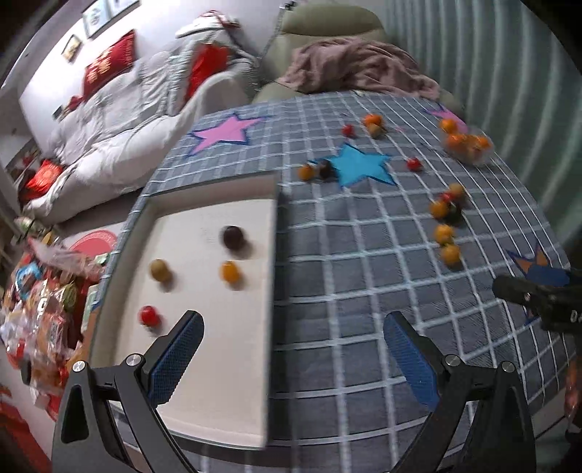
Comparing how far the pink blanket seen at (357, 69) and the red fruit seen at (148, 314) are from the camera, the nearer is the red fruit.
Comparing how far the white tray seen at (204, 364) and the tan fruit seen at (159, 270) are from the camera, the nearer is the white tray.
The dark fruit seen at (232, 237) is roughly 25 mm across.
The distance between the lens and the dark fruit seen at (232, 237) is 228 mm.
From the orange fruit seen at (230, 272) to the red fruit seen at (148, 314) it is 100 mm.
